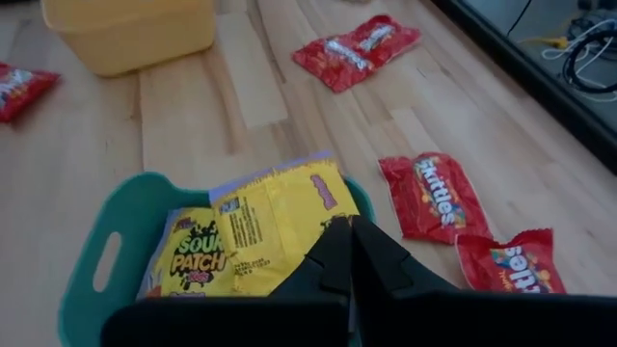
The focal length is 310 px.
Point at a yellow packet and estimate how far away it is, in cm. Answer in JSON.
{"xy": [275, 207], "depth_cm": 17.8}
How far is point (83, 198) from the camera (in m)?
0.247
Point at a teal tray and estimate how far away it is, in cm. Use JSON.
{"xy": [138, 205], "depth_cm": 19.4}
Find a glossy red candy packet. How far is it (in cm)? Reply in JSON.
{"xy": [341, 58], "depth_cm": 33.8}
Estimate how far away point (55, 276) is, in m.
0.212
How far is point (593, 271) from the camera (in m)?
0.222
